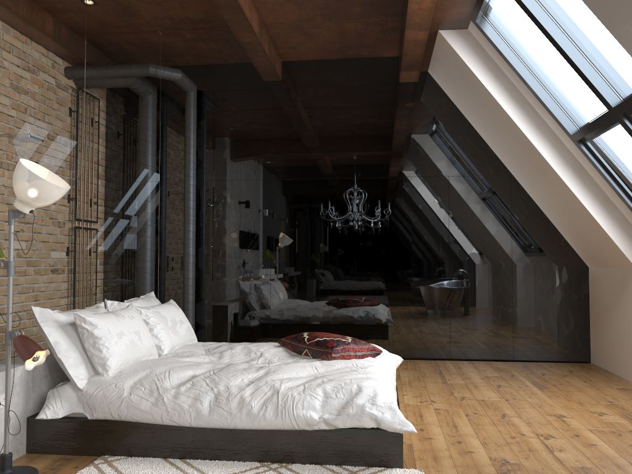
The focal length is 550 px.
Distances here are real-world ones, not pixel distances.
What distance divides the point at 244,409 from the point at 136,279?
7.95 ft

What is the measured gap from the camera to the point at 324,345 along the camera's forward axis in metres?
3.79

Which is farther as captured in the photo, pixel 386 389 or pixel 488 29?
pixel 488 29

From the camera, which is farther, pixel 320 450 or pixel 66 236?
pixel 66 236

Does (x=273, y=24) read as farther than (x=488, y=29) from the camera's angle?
Yes

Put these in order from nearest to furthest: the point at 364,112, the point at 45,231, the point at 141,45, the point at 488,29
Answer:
the point at 45,231, the point at 488,29, the point at 141,45, the point at 364,112

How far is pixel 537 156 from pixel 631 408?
2223mm

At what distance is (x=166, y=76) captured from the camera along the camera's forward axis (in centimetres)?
567

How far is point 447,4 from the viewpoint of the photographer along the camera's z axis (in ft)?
14.8

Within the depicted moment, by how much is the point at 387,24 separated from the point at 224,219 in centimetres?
272

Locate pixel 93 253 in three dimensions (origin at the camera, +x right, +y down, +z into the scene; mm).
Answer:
(-1703, 130, 4188)

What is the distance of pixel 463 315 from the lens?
5.94 m

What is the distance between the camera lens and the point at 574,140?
180 inches

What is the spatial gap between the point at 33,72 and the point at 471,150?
432cm

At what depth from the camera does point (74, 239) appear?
12.9 feet

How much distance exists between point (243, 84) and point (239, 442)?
4471mm

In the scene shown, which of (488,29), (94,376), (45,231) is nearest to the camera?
(94,376)

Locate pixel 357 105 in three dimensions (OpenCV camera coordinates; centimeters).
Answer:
(46, -148, 617)

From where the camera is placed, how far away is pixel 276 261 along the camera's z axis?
6.20 metres

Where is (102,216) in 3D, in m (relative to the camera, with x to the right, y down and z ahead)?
(-1.69, -0.16, 4.33)

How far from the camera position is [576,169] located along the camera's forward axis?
4.82m

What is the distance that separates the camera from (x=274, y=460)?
114 inches

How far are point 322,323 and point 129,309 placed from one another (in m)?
2.78
